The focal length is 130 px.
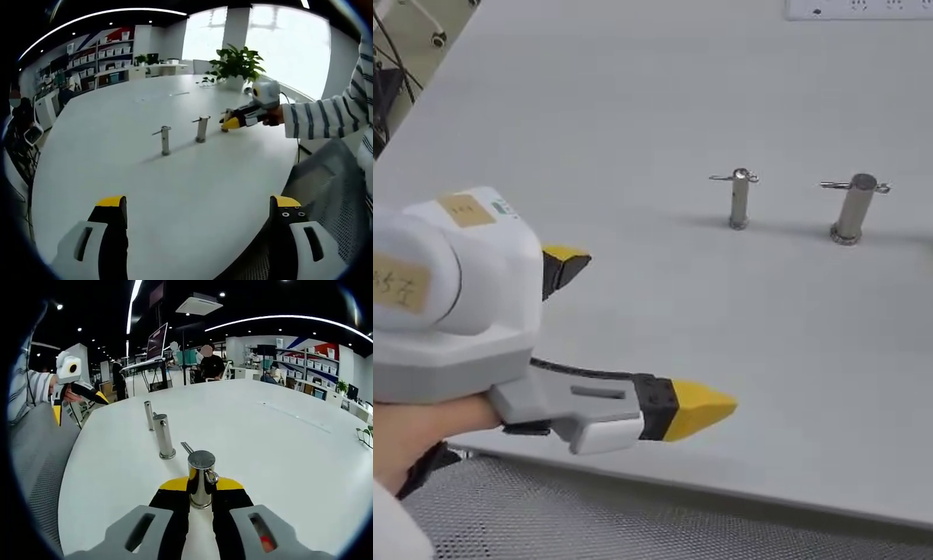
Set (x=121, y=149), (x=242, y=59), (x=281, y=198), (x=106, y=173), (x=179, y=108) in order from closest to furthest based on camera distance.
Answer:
(x=281, y=198) → (x=106, y=173) → (x=121, y=149) → (x=179, y=108) → (x=242, y=59)

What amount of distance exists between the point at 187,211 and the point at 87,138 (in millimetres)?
332

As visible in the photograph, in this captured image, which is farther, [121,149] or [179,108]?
[179,108]

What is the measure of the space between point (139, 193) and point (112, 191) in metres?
0.053

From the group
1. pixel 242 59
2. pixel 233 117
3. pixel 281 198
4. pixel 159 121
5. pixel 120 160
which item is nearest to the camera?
pixel 281 198

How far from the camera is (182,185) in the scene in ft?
0.683

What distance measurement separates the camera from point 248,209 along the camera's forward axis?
169 mm

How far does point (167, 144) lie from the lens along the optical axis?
250 mm

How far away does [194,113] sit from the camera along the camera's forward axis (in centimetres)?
43.5

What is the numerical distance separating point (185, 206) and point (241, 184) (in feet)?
0.373

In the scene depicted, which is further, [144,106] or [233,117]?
[144,106]

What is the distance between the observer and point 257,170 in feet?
0.792

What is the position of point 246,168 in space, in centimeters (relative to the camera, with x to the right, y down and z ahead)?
(12.9, 6.1, 24.6)

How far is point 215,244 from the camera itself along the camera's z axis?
127 mm

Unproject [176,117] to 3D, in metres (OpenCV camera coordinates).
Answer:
(-0.033, -0.072, 0.403)

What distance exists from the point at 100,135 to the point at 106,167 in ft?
0.440

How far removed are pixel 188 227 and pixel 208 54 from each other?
3.800 meters

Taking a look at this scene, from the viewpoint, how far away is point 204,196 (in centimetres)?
19.2

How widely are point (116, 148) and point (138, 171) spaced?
0.097 meters

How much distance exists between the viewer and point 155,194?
189 mm

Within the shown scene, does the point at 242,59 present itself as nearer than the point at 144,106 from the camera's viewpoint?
No

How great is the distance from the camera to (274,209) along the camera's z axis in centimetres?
7.2

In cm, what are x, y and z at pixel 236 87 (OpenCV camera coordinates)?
(37.4, -40.5, 84.7)
